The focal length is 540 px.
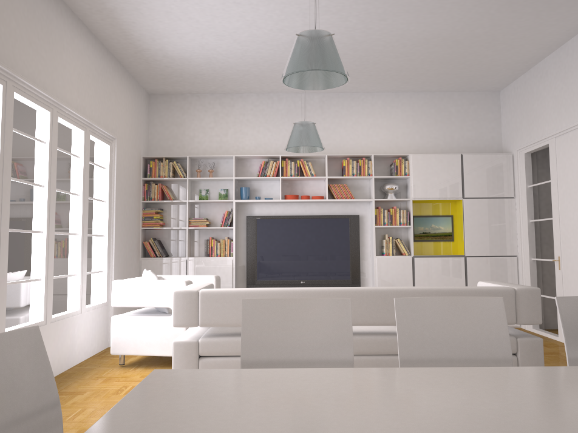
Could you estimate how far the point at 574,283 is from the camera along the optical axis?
6155 mm

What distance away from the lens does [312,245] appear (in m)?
7.88

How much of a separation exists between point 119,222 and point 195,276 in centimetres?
141

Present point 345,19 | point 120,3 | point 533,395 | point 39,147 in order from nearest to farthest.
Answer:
point 533,395 < point 39,147 < point 120,3 < point 345,19

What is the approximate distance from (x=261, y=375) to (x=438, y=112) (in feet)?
23.3

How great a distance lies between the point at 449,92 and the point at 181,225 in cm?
454

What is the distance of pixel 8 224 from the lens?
161 inches

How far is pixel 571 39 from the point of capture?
20.0 feet

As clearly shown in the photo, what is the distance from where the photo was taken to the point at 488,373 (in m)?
1.82

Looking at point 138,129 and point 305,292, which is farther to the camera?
point 138,129

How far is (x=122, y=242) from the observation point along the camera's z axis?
22.5 feet

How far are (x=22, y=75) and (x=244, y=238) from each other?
13.9ft

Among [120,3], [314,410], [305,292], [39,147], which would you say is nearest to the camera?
[314,410]

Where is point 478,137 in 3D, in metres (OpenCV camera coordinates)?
(2.87, -1.20, 8.14)

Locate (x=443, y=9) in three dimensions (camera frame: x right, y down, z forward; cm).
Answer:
(154, -206, 530)

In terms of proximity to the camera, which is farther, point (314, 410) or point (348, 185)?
point (348, 185)

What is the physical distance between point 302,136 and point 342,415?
15.5 feet

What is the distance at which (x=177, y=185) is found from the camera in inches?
315

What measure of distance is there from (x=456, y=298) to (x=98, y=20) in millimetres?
4763

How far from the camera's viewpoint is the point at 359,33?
5.89m

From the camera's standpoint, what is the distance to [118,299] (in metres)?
5.25

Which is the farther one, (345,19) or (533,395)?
(345,19)

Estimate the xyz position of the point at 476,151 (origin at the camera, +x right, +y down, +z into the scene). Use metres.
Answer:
(2.84, -0.98, 8.13)
